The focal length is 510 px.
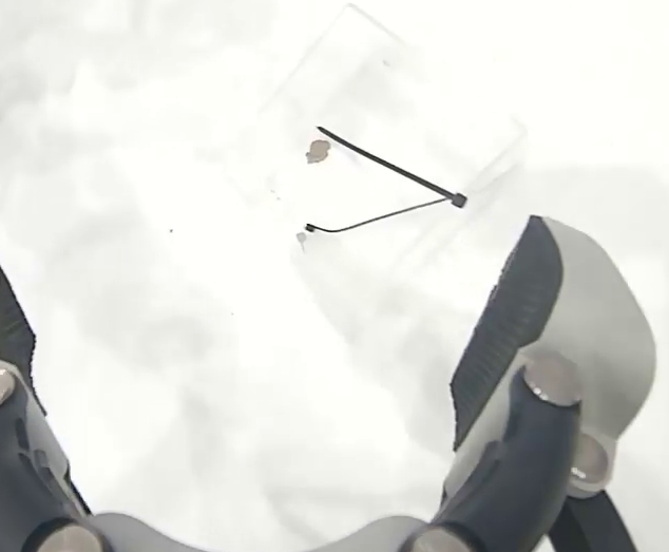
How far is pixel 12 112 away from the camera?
331 millimetres

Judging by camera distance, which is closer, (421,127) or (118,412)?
(421,127)

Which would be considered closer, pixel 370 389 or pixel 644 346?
pixel 644 346

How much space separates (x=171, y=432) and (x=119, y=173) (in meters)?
0.15

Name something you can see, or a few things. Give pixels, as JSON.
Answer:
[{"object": "thin black zip tie", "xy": [397, 173]}, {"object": "clear plastic sheet", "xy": [376, 63]}]

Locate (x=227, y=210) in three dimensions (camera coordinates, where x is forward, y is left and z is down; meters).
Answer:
(0.271, 0.057, -0.034)

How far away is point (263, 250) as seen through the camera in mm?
264

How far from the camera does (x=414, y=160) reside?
238 mm

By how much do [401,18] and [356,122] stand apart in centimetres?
5.7

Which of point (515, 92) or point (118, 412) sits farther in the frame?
point (118, 412)

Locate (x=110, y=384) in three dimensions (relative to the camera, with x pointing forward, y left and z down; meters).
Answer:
(0.296, 0.127, 0.062)

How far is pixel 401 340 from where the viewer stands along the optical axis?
24.1cm

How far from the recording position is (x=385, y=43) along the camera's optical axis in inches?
9.53

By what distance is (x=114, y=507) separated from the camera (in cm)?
29.3

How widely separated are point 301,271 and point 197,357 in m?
0.07

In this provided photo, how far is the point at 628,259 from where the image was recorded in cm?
21.2

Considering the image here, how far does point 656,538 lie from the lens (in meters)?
0.21

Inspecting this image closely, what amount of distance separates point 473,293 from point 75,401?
23.3cm
